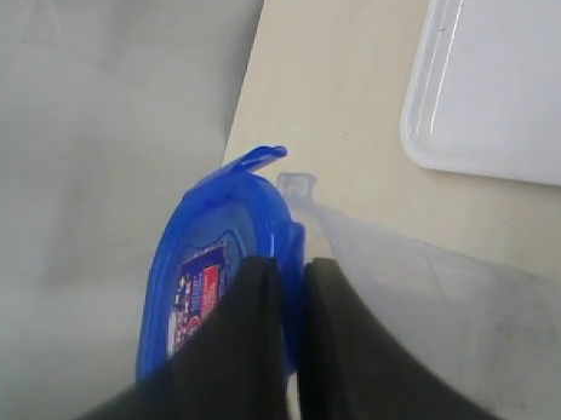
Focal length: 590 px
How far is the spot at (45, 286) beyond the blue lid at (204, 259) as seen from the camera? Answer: 311 millimeters.
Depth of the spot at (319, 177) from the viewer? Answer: 426 millimeters.
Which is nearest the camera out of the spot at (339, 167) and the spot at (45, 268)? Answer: The spot at (339, 167).
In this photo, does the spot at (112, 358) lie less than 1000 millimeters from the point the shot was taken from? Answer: Yep.
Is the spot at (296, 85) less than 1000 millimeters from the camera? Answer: Yep.
